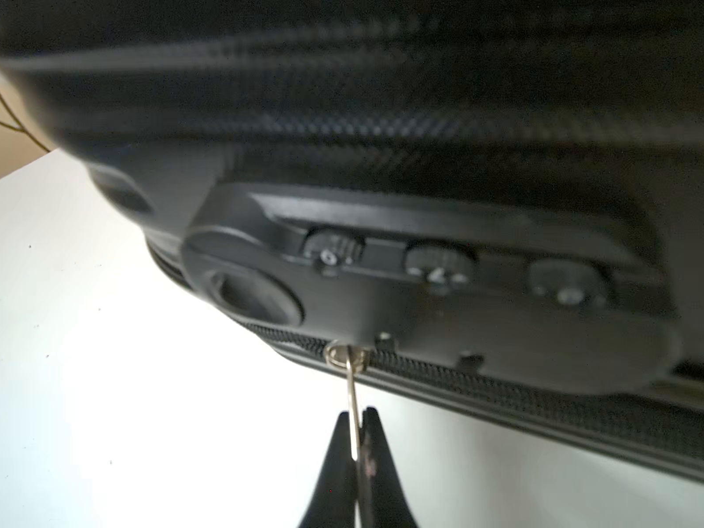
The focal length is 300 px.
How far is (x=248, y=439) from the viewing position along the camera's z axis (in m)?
0.178

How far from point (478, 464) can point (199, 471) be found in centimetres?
15.7

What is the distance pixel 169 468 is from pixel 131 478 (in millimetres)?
23

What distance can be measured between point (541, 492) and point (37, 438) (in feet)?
1.009

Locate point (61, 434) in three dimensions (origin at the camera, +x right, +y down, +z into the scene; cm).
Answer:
(-19.3, 10.5, 19.4)

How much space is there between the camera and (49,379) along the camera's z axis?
8.58 inches

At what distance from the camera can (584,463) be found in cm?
15.3

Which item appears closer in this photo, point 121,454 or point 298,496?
point 298,496

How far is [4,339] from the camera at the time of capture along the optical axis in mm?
244

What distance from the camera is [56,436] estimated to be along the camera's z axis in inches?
7.64

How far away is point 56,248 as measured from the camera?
0.302 metres

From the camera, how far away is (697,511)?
0.138 m

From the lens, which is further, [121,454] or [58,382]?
[58,382]

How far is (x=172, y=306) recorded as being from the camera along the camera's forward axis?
0.241 metres

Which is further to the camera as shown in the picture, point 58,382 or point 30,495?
point 58,382

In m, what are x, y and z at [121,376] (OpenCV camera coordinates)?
(-0.167, 0.076, 0.212)

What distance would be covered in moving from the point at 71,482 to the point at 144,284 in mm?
134

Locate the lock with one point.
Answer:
(427,292)
